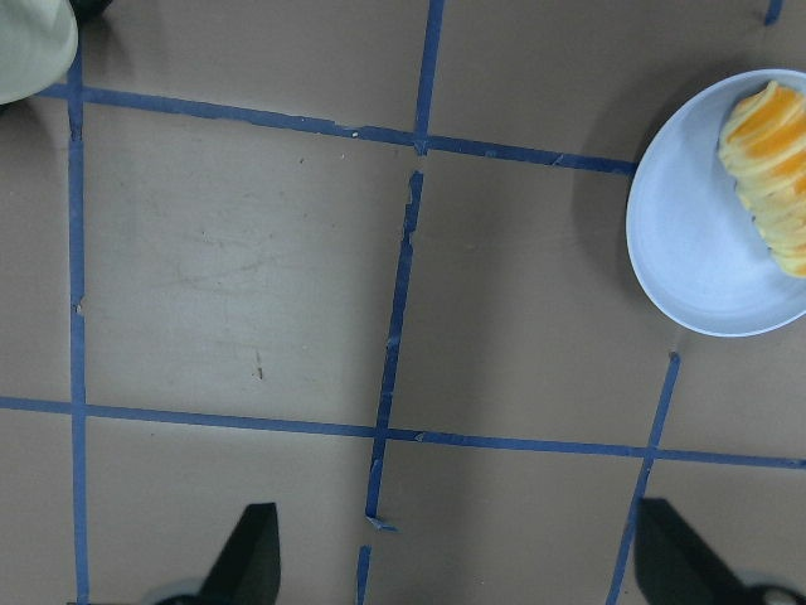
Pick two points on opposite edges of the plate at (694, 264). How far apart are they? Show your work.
Physical size: about 19.2 cm
Edge pixels: (715, 83), (715, 335)
Size in the image = 335 - 83 = 252 px
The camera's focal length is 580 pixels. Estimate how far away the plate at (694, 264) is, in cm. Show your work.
Depth = focal length * physical size / size in the image = 580 * 19.2 / 252 = 44.2 cm
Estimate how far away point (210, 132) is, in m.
0.412
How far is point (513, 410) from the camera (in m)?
0.496
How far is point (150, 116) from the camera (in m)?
0.406
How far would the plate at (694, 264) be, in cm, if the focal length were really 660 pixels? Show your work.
Depth = focal length * physical size / size in the image = 660 * 19.2 / 252 = 50.3 cm
